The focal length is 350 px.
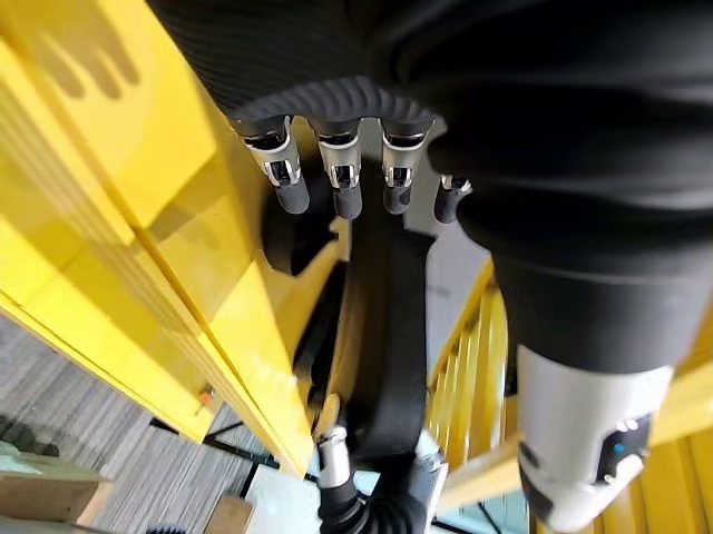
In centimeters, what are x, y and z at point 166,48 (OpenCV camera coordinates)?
(-13.3, -16.1, 23.3)

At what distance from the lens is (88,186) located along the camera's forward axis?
21.0cm

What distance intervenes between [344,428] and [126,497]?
1.60 meters

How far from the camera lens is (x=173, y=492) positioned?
5.397ft

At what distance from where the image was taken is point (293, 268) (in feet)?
1.42

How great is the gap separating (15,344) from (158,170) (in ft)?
2.99

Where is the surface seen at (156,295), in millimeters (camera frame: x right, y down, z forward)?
(-182, 6, 305)

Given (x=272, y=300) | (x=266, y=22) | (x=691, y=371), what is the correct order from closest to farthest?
(x=266, y=22), (x=691, y=371), (x=272, y=300)

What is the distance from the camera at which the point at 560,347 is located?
6.3cm

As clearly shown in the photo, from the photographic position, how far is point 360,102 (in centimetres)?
8.6

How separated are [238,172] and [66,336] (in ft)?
2.00

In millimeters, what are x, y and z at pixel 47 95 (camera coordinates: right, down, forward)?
(-162, -99, 175)

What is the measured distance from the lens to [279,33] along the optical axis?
0.07m

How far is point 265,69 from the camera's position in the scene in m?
0.08

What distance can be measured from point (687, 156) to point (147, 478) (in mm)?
1848

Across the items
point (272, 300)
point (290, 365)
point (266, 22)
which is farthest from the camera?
point (290, 365)

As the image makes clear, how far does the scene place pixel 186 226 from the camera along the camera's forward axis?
0.984 feet

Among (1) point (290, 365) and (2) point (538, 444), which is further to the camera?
(1) point (290, 365)

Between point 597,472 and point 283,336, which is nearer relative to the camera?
point 597,472

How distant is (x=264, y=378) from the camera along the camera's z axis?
23.23 inches

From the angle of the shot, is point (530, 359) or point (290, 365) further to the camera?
point (290, 365)

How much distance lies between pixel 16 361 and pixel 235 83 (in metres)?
1.12

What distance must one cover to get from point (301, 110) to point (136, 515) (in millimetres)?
1864
